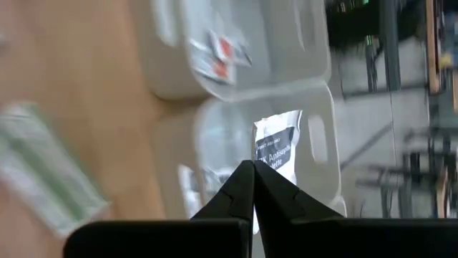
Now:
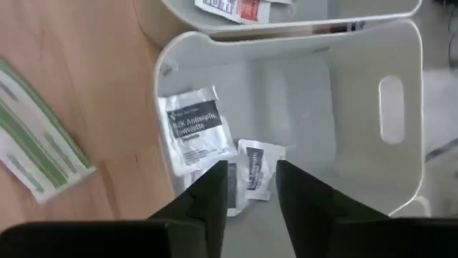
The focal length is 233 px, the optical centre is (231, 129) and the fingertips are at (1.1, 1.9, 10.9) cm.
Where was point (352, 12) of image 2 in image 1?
[287, 72]
